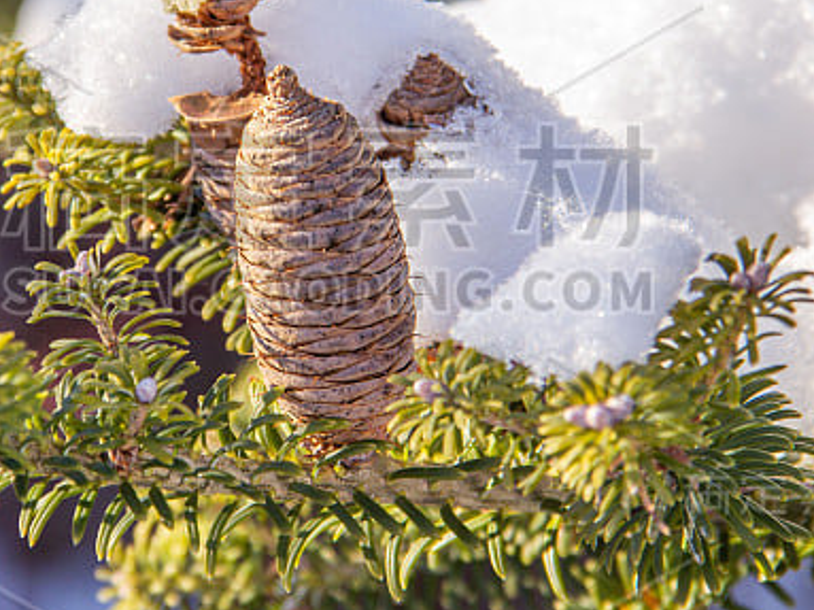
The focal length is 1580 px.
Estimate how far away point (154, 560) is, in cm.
31.7
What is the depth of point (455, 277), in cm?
27.0
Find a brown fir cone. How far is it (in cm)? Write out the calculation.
Position in the image: (319, 262)
Endpoints: (285, 66), (353, 436)
Span in pixels = sqrt((353 - 285)^2 + (436 - 66)^2) = 376 px
True span ≈ 5.8 cm
Depth = focal length * true span / span in pixels = 1580 * 5.8 / 376 = 24.4 cm
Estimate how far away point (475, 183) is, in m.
0.267
